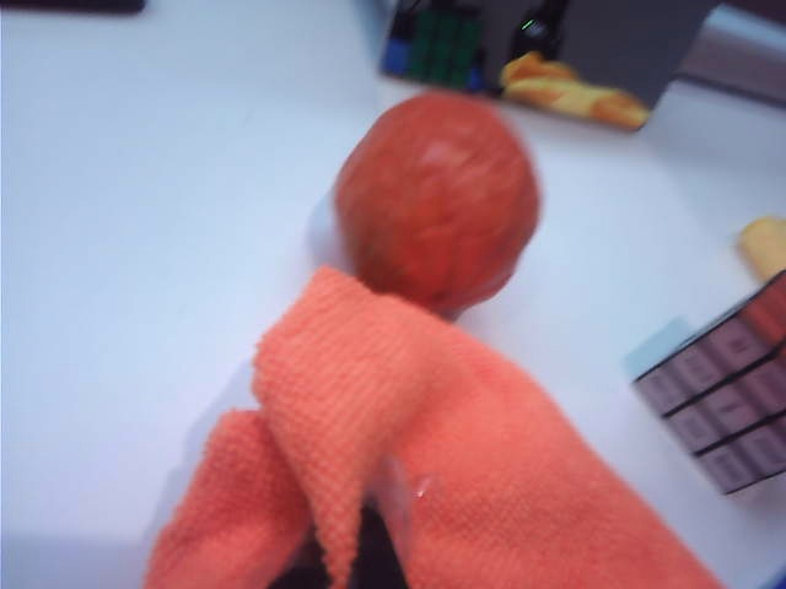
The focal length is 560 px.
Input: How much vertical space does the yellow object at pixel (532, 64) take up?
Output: About 0.03 m
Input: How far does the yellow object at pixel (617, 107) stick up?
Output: About 0.02 m
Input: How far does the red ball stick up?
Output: About 0.07 m
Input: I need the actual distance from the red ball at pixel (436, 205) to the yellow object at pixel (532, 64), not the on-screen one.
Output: About 0.21 m
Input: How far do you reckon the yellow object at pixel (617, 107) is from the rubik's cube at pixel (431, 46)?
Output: About 0.14 m
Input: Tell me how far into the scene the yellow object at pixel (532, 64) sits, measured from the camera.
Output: About 0.33 m
